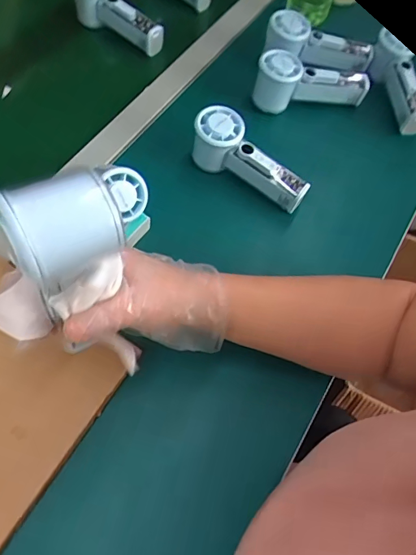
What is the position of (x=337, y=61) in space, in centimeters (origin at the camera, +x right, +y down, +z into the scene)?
(18.2, -30.4, 61.1)

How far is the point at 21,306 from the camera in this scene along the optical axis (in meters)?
0.294

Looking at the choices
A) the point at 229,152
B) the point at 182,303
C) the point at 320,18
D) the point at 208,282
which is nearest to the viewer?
the point at 182,303

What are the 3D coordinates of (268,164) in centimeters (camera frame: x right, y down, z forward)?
(6.9, -12.9, 49.6)

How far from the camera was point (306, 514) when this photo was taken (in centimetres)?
26.6

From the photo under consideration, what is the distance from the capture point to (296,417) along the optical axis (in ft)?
1.442

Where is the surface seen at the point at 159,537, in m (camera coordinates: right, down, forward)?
(-0.046, 0.243, 0.406)

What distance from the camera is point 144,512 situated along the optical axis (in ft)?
1.336

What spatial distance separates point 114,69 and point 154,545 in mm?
653

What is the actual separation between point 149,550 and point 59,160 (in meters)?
0.806

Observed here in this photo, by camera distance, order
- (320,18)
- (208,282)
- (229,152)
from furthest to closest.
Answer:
(320,18) → (229,152) → (208,282)

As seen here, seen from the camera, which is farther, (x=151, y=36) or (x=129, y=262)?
(x=151, y=36)

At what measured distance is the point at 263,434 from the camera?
1.439 ft

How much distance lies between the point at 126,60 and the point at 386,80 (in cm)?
38.3

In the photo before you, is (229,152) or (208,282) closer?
(208,282)

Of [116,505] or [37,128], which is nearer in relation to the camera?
[116,505]

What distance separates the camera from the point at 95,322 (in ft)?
0.955

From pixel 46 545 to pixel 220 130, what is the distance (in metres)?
0.439

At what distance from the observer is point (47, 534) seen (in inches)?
14.88

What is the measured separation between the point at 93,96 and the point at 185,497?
66.7cm

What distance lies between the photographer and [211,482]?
0.426 meters

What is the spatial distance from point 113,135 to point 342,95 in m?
0.376

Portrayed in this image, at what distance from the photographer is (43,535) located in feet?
1.236
